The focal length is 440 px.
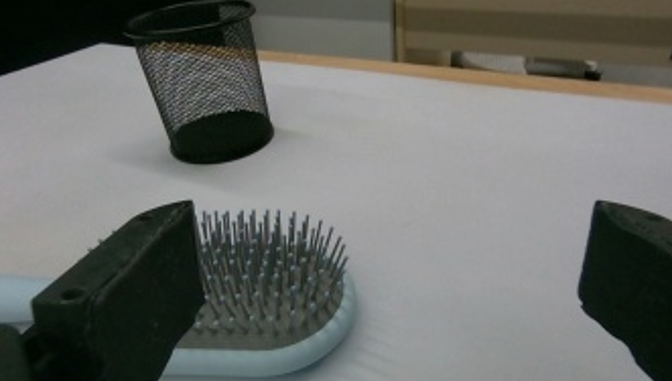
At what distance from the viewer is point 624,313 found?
8.2 centimetres

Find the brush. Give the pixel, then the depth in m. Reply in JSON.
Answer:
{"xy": [269, 294], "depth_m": 0.181}

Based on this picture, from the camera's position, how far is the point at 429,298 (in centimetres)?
20.0

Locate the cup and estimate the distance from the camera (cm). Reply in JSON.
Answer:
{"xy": [197, 82], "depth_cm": 29.7}

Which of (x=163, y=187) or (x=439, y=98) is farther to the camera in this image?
(x=439, y=98)

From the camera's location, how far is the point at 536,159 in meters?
0.289

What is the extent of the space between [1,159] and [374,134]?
0.307m

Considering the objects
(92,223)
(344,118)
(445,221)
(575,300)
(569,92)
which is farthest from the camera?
(569,92)

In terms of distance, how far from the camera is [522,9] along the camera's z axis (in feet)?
4.192

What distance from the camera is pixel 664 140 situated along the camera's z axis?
0.292 metres

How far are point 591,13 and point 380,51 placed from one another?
25.78 inches

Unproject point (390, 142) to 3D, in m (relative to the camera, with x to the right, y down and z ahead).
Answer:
(0.041, -0.036, 0.329)

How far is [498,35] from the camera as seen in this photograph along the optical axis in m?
1.353

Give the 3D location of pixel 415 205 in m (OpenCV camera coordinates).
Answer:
(0.047, 0.009, 0.261)

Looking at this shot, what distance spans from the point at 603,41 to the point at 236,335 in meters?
1.400

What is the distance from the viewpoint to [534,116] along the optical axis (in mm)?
345

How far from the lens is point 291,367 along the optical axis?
0.561 ft

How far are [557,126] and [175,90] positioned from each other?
0.276 metres

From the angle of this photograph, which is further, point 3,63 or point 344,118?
point 3,63
